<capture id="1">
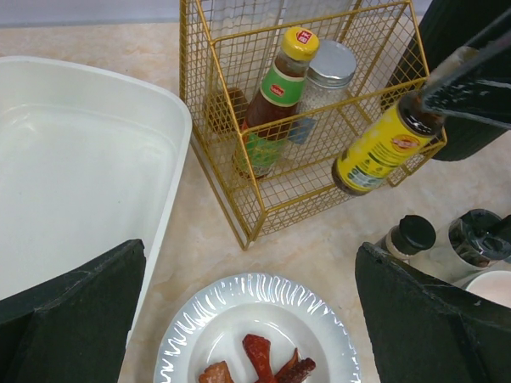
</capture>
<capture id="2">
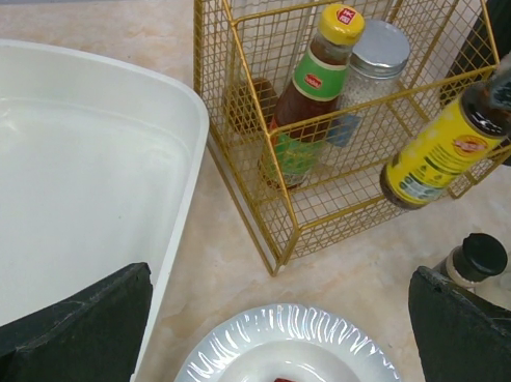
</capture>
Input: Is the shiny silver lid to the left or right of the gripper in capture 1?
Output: Right
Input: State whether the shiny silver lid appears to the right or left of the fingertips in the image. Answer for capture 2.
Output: Right
